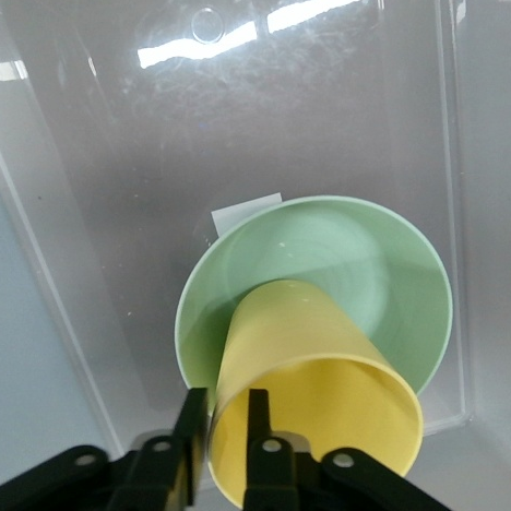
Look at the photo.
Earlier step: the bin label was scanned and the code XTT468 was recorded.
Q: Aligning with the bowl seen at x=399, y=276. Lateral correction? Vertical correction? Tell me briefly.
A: 0.085 m to the right and 0.045 m up.
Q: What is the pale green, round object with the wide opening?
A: It is a bowl.
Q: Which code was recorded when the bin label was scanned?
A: XTT468
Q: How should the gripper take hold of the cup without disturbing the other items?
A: It should grasp the cup gently by its rim or wall and lift it slowly out of the vessel beneath it.
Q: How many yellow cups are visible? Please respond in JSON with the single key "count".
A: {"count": 1}
